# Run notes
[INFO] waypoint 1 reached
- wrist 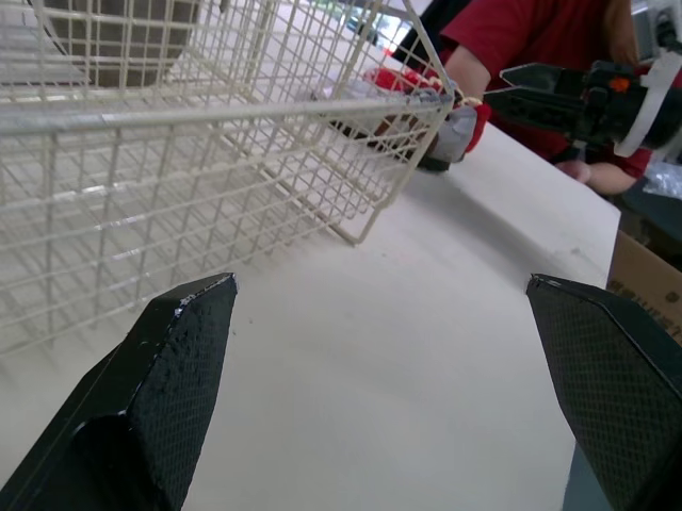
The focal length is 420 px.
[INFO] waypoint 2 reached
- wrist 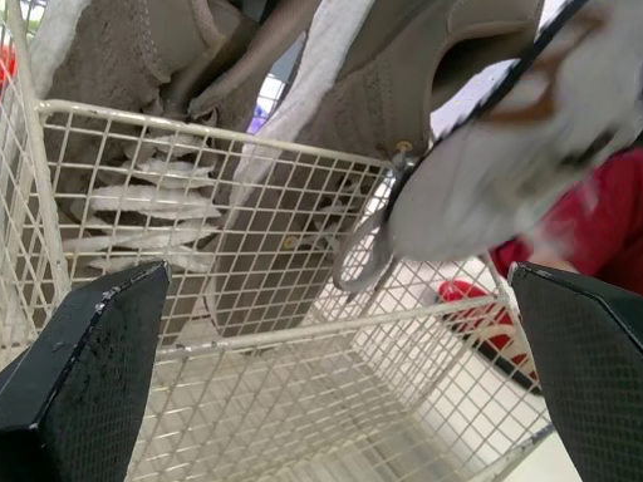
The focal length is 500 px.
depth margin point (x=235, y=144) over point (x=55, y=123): 4 cm.
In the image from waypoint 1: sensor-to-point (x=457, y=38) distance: 79 cm.
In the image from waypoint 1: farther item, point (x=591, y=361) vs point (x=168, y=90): Point (x=168, y=90).
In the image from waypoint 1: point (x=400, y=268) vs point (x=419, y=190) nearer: Point (x=400, y=268).
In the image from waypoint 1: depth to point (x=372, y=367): 20 cm.
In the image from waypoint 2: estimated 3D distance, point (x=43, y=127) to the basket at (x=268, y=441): 22 cm.
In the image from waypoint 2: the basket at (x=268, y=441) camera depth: 29 cm.
